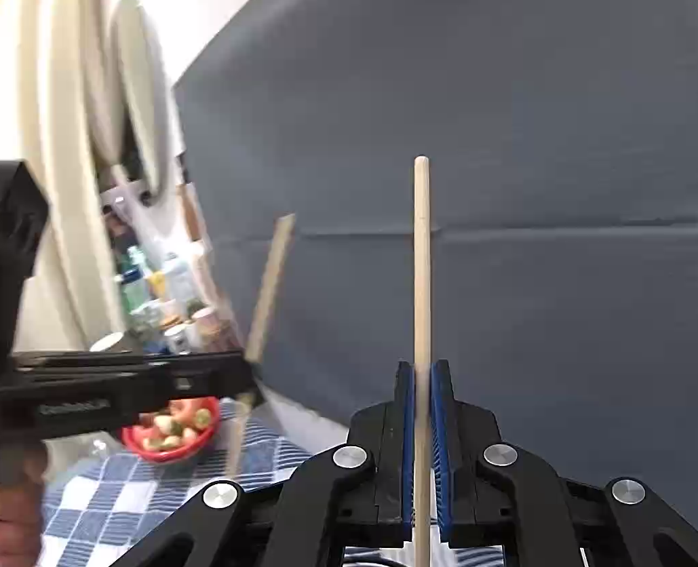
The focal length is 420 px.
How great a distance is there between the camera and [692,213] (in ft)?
0.561

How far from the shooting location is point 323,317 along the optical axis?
526 mm

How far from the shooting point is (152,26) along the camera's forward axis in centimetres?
71.6

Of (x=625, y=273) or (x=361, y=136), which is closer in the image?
(x=625, y=273)

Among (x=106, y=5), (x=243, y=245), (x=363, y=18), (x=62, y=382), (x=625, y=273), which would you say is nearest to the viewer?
(x=62, y=382)

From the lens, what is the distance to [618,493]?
58mm

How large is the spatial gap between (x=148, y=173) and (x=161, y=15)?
2.278 feet

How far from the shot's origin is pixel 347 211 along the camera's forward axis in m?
0.408

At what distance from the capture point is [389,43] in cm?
29.5

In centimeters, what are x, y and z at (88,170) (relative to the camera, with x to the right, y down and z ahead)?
(-87.5, -35.5, 114.9)

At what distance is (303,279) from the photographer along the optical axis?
20.76 inches

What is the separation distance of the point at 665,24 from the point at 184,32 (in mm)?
708

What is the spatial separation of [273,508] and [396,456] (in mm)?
28

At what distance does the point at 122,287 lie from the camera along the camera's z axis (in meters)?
1.218

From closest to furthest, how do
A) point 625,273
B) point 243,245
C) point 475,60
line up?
point 625,273, point 475,60, point 243,245

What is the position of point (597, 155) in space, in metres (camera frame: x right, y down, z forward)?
(0.145, -0.076, 0.207)

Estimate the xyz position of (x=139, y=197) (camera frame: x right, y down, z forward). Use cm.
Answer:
(-70.9, -27.7, 125.2)

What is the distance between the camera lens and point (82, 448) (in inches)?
46.50

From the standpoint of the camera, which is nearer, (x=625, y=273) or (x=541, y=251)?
(x=625, y=273)

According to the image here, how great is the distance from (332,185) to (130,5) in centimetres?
89.0

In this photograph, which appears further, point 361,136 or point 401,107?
point 361,136

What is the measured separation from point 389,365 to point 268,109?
12.88 inches

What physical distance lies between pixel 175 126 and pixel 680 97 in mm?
817
